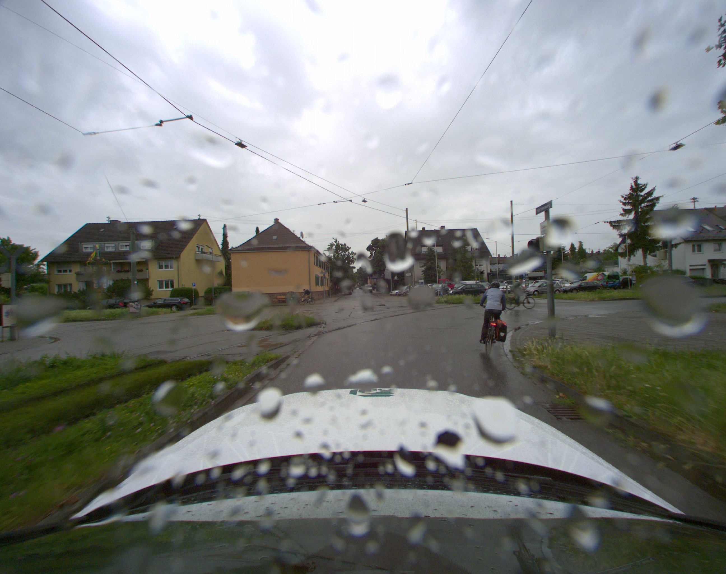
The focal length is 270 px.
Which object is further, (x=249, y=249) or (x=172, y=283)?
(x=172, y=283)

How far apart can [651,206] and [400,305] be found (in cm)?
3988

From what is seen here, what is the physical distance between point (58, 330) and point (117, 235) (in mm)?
35340

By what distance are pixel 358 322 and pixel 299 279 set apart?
24.4 metres

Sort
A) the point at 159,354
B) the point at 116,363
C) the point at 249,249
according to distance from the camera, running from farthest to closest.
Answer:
the point at 249,249 > the point at 159,354 > the point at 116,363

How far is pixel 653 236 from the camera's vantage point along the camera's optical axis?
42.3m

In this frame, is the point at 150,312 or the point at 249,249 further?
the point at 249,249

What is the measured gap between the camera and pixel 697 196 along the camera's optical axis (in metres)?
44.0

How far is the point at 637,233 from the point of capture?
120 ft

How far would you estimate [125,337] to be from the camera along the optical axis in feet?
35.2

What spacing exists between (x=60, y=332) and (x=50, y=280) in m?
33.8

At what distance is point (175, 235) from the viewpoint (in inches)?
1608

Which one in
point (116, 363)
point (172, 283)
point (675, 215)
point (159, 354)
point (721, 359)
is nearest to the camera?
point (721, 359)

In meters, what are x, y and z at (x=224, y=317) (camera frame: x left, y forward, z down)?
(9.09, 17.16, 2.00)

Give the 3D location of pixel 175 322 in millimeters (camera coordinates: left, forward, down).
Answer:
(11398, 16108, 2148)

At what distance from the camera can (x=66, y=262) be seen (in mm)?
38083

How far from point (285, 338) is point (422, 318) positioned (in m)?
6.41

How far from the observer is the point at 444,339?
25.2 ft

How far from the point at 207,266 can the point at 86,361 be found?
4400 centimetres

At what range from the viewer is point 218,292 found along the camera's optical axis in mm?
33304

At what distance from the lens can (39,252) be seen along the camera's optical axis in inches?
1399

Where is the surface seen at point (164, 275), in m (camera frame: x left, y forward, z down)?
(28.36, 37.89, -1.42)

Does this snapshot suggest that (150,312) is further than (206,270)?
No
